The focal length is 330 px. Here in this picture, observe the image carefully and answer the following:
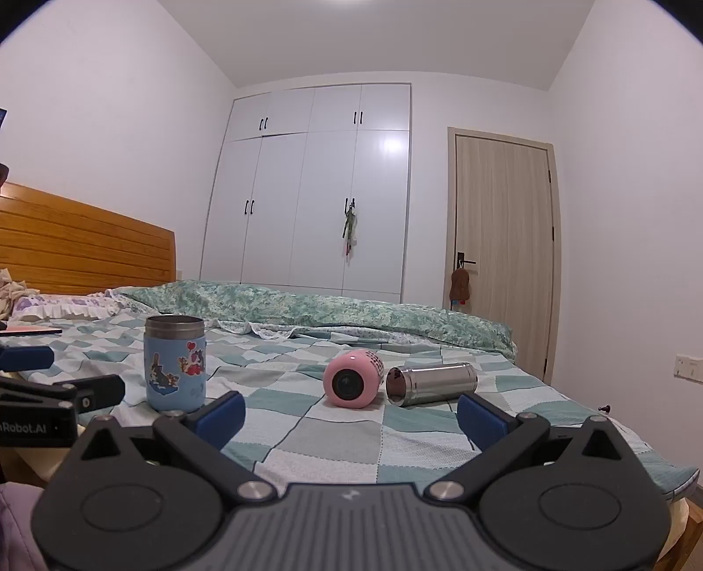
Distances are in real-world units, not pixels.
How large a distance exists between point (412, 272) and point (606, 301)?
137.2 centimetres

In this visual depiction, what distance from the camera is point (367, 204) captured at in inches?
93.91

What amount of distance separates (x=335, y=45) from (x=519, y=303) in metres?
2.590

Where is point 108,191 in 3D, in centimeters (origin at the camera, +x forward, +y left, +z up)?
(150.4, 154.8, 78.8)

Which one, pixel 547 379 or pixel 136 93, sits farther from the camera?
pixel 547 379

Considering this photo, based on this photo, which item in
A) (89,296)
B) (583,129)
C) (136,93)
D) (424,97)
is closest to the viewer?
(89,296)

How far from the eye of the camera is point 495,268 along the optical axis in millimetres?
2231

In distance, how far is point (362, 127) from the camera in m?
2.387

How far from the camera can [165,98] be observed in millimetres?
1739

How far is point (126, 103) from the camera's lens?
4.606 feet

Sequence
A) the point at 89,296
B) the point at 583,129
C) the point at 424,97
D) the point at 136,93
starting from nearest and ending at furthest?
1. the point at 89,296
2. the point at 136,93
3. the point at 583,129
4. the point at 424,97

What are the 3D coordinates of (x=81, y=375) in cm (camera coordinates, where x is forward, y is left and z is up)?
(37.2, 42.9, -9.3)

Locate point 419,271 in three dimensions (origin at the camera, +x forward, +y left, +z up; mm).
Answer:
(2325, -467, 329)

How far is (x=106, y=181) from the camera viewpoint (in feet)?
4.803

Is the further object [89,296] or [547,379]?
[547,379]

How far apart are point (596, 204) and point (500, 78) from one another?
153.2 cm

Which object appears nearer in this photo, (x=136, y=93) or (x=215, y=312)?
(x=215, y=312)

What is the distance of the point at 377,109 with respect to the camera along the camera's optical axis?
2364 mm

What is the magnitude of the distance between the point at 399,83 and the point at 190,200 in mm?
2075

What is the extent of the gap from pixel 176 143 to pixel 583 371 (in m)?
3.381

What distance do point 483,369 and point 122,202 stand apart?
7.299 ft

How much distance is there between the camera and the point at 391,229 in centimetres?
235.8

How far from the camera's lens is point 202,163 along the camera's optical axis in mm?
2415
